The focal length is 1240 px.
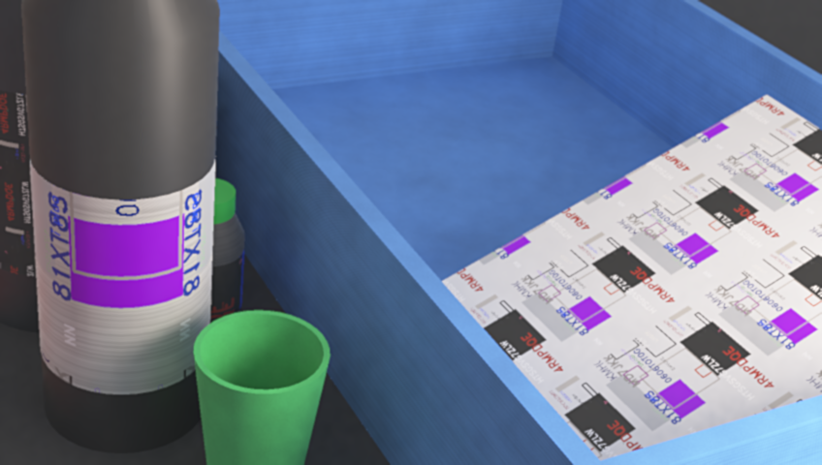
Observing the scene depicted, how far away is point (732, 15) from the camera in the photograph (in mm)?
1310

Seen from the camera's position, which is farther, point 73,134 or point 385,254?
point 385,254

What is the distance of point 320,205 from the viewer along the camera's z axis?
27.42 inches

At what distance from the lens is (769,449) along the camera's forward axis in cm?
54.3

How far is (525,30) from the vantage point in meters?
1.125

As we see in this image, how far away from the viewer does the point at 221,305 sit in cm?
72.8

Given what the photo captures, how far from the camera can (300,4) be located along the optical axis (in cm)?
100.2

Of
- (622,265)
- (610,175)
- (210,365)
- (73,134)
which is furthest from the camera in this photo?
(610,175)

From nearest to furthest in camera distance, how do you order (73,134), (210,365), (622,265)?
(73,134) < (210,365) < (622,265)

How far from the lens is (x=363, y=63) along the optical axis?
3.480 ft

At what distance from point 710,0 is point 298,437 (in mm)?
900

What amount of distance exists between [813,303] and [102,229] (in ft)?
1.249

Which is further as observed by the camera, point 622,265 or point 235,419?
point 622,265

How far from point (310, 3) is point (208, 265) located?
0.423m

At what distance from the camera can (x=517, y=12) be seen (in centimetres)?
110.9

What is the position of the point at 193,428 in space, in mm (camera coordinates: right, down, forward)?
(-118, 106, 675)

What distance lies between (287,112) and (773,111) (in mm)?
312

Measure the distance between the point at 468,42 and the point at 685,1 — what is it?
0.205m

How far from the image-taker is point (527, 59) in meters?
1.143

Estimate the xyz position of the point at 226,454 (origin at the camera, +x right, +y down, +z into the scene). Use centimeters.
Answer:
(-8.9, 10.7, 60.1)

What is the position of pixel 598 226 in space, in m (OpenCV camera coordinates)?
(0.113, -0.004, 0.752)

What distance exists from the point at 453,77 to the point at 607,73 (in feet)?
0.441

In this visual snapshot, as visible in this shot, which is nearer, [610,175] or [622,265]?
[622,265]
